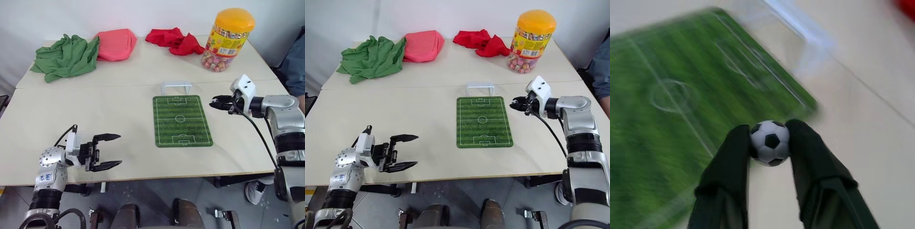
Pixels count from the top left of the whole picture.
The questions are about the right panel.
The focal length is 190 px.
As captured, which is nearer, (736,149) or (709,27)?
(736,149)

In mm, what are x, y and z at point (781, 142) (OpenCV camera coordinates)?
(10, 12, 84)

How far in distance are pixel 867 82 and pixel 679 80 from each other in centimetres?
21.2

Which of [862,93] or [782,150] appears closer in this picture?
[782,150]

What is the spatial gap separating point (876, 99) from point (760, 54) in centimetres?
14.3

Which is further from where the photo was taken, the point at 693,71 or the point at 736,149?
the point at 693,71

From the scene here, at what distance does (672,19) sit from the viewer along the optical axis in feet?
0.776

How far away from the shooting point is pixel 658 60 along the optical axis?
19.9cm

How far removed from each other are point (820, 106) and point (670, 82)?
0.155 meters

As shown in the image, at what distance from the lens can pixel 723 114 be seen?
176mm

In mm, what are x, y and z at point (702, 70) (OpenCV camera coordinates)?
(-61, -47, 200)

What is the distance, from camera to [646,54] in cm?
20.2

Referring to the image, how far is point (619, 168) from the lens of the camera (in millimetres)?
143

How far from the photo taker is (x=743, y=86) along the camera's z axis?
0.641 ft

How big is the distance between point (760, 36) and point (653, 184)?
0.655ft

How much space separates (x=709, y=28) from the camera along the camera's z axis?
0.771 ft

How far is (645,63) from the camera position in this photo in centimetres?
19.5
